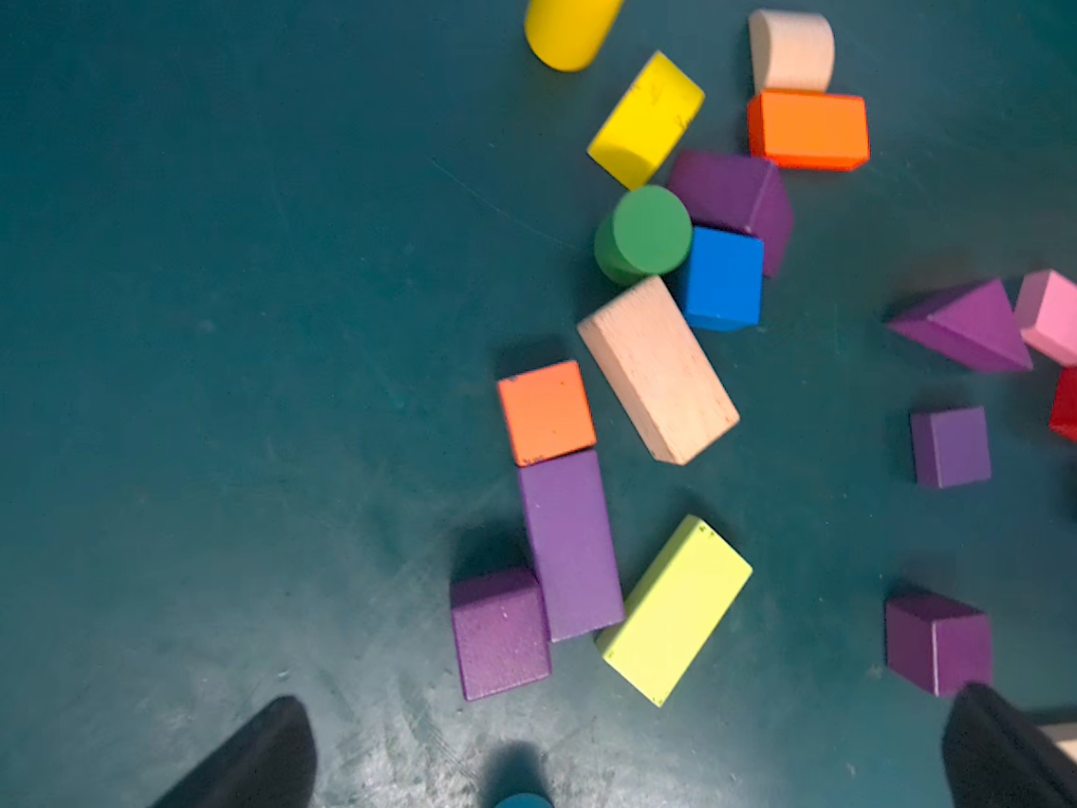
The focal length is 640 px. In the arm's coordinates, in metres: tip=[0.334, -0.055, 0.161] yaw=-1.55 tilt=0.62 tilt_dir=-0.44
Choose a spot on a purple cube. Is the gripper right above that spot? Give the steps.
Purple cube: at (499, 633)
Going straight down, the gripper lands at: (504, 524)
Error right in the image ~ -0.005 m
Error up in the image ~ -0.028 m
Image right, in the arm's axes = (cos(yaw), sin(yaw)) = (cos(-1.55), sin(-1.55)) = (0.021, -1.000)
Image up, in the arm's axes = (-sin(yaw), cos(yaw)) = (1.000, 0.021)
Move = error right * image right + error up * image up = -0.005 * (0.021, -1.000) + (-0.028) * (1.000, 0.021) = (-0.028, 0.004) m
New position = tip + move = (0.334, -0.055) + (-0.028, 0.004) = (0.306, -0.051) m
Length of the move = sqrt((-0.028)**2 + 0.004**2) = 0.028 m
Lined up (within 0.02 m)? 0.028 >= 0.02, so no
